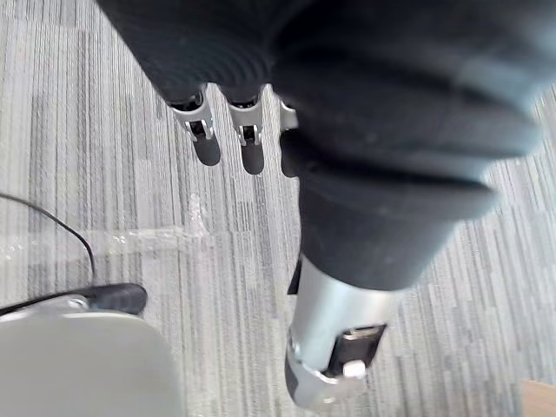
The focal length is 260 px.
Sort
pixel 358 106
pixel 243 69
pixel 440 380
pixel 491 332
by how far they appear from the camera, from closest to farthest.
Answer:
pixel 358 106
pixel 243 69
pixel 440 380
pixel 491 332

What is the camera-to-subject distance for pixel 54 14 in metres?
0.542

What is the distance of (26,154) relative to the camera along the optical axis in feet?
1.592

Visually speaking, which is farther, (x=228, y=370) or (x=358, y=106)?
(x=228, y=370)

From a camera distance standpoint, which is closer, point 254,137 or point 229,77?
point 229,77

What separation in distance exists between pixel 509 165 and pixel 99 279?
194.5cm

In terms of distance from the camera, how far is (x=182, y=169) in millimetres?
599

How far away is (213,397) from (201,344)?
11.0 centimetres

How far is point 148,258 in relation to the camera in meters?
0.541

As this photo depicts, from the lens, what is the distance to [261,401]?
591 millimetres

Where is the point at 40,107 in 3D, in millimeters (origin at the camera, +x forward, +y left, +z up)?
(507, 474, 210)

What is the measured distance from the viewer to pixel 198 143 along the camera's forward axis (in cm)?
16.8

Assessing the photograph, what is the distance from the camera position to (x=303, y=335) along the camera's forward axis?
0.074 meters

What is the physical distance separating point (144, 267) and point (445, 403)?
1.013 meters

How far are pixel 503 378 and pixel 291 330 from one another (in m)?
1.476

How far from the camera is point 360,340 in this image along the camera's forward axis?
7.1 centimetres

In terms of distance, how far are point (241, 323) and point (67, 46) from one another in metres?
0.697

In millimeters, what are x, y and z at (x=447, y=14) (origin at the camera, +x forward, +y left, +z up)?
(35, -21, 27)

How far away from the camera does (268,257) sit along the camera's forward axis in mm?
658

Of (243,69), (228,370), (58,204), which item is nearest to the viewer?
(243,69)

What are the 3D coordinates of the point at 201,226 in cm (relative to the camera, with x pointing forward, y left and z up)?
(59.7, 19.1, -2.4)

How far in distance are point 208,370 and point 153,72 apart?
0.610 meters
